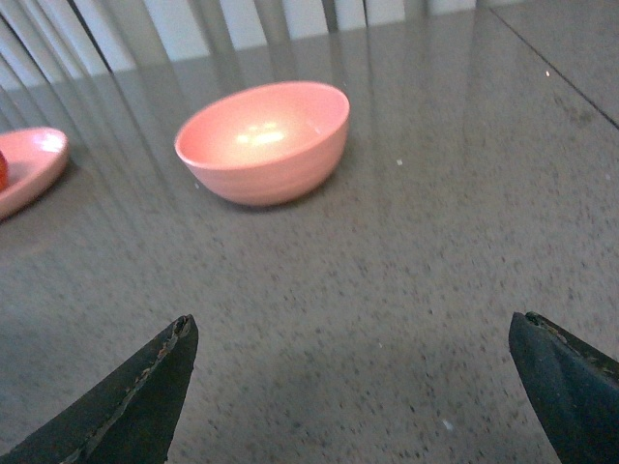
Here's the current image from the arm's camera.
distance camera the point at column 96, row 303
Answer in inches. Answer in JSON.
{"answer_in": 9.9}
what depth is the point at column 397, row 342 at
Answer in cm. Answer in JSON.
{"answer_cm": 19.1}
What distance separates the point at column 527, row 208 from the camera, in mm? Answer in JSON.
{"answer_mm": 244}
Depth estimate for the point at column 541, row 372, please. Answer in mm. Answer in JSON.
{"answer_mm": 88}
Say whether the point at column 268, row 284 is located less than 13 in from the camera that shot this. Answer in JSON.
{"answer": true}
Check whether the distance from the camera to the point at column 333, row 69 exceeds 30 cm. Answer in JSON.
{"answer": true}
